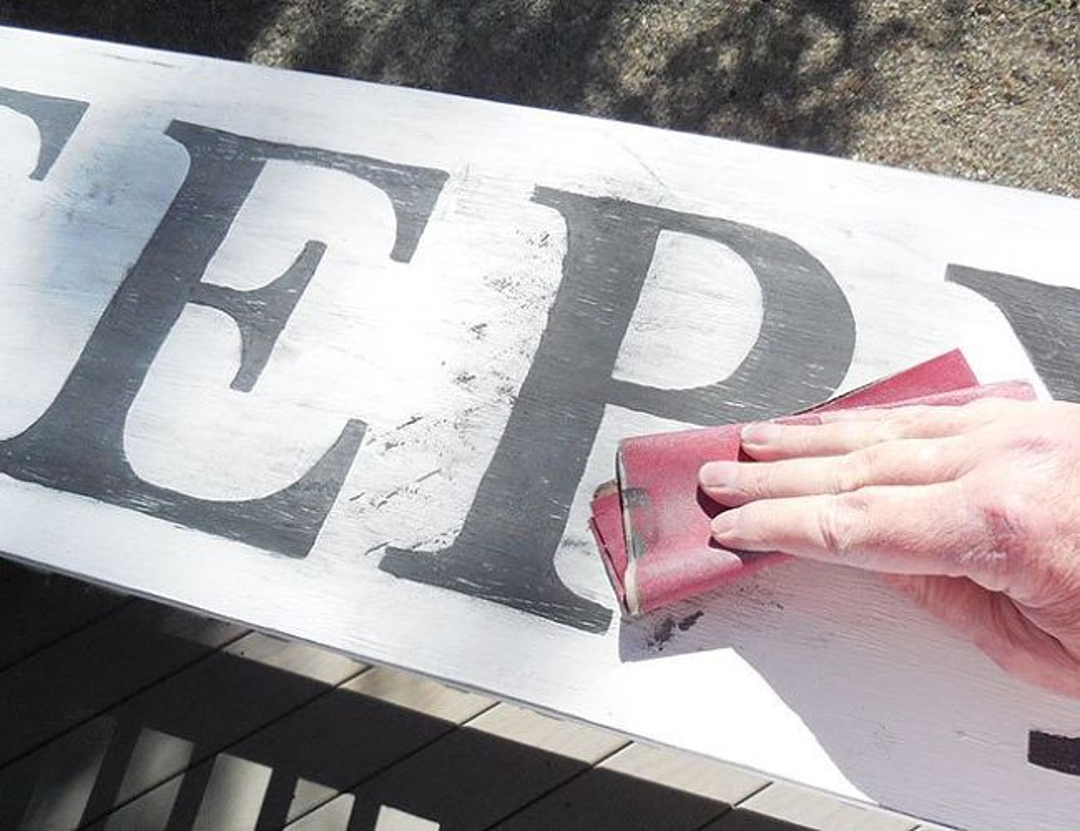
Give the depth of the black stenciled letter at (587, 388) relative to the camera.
604 mm
